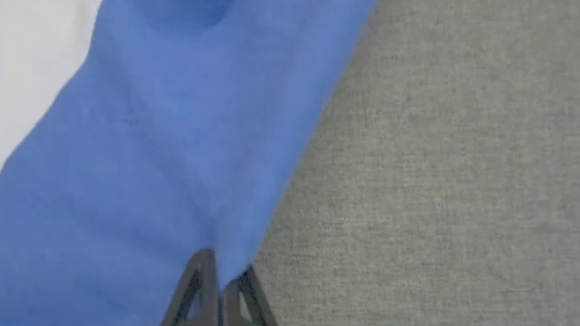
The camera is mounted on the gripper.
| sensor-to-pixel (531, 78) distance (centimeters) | 17 |
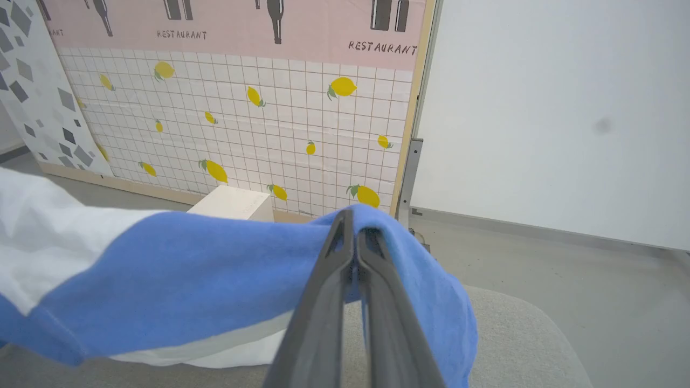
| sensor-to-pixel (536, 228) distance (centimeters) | 102 |
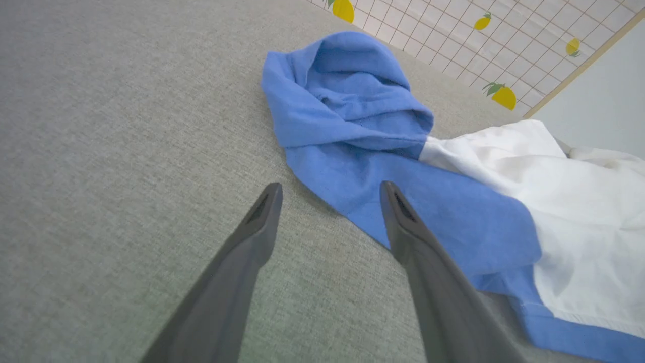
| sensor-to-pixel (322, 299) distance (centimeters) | 12 |
